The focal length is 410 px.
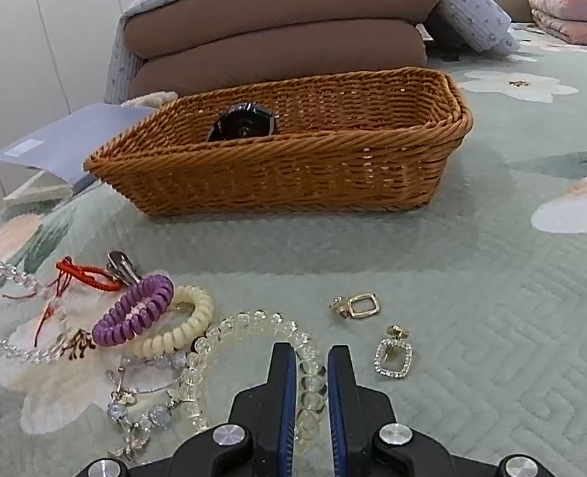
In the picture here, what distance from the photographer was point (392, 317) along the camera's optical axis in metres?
0.184

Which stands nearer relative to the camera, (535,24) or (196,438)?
(196,438)

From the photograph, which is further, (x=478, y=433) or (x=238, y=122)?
(x=238, y=122)

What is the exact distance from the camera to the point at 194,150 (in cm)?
25.3

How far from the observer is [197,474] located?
2.54 inches

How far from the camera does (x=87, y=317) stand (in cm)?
23.1

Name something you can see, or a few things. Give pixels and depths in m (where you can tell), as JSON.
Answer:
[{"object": "dark bracelet", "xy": [242, 124]}, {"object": "wicker basket", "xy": [314, 163], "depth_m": 0.242}, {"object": "red cord bracelet", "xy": [85, 275]}, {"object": "purple coil band", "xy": [132, 309]}, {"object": "pale yellow bead bracelet", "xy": [248, 325]}, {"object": "cream coil band", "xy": [175, 332]}]

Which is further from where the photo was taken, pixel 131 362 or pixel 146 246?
pixel 146 246

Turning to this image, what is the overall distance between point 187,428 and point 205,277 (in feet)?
0.343

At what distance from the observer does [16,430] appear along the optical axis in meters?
0.160

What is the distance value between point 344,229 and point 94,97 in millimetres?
1564

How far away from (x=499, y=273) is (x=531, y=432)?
0.303 feet

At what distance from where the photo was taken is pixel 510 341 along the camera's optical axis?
6.10 inches

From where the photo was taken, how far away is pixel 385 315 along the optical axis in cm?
18.6

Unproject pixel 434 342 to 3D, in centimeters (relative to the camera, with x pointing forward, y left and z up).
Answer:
(16.5, -6.1, -4.5)

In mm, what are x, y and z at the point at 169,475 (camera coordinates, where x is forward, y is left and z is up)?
(64, 24, -44)

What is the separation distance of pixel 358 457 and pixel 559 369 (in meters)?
0.116

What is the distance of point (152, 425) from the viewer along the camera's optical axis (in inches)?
6.18
